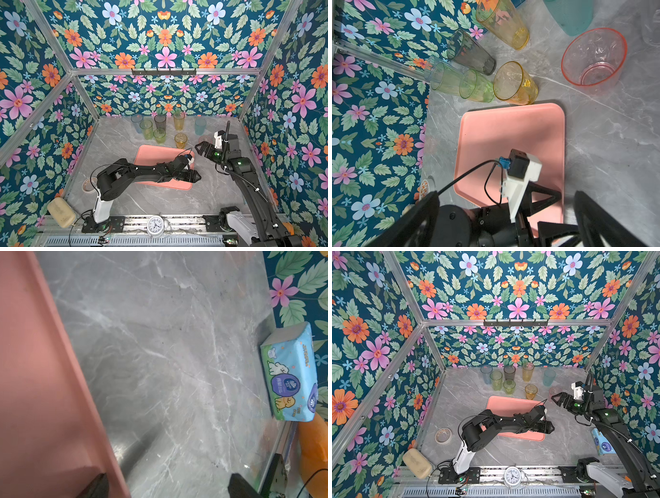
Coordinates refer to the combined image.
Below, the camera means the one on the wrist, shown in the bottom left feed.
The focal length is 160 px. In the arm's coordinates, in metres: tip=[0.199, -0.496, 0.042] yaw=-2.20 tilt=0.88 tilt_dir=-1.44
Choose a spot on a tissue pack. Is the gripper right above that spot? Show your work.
Tissue pack: pixel (289, 375)
Where the gripper would land: (141, 469)
Error right in the picture ≈ 0.244 m
Error up in the picture ≈ 0.088 m
Picture right, in the arm's axes = (cos(yaw), sin(yaw)) = (cos(-2.20), sin(-2.20)) = (-0.589, -0.808)
Picture up, in the arm's axes = (-sin(yaw), cos(yaw)) = (0.808, -0.589)
Move = error right * picture right + error up * picture up = 0.244 * (-0.589, -0.808) + 0.088 * (0.808, -0.589) = (-0.073, -0.249) m
Goal = tip + move = (0.199, -0.496) + (-0.073, -0.249) = (0.126, -0.745) m
Length of the move = sqrt((-0.073)^2 + (-0.249)^2) = 0.259 m
Lined up (within 0.02 m)? 0.259 >= 0.02, so no
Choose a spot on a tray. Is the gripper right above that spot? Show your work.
Tray: pixel (11, 370)
Where the gripper would land: (141, 469)
Error right in the picture ≈ -0.070 m
Error up in the picture ≈ 0.058 m
Picture right, in the arm's axes = (cos(yaw), sin(yaw)) = (cos(-2.20), sin(-2.20)) = (-0.589, -0.808)
Picture up, in the arm's axes = (-sin(yaw), cos(yaw)) = (0.808, -0.589)
Move = error right * picture right + error up * picture up = -0.070 * (-0.589, -0.808) + 0.058 * (0.808, -0.589) = (0.088, 0.022) m
Goal = tip + move = (0.199, -0.496) + (0.088, 0.022) = (0.287, -0.474) m
Length of the move = sqrt(0.088^2 + 0.022^2) = 0.091 m
Lined up (within 0.02 m)? 0.091 >= 0.02, so no
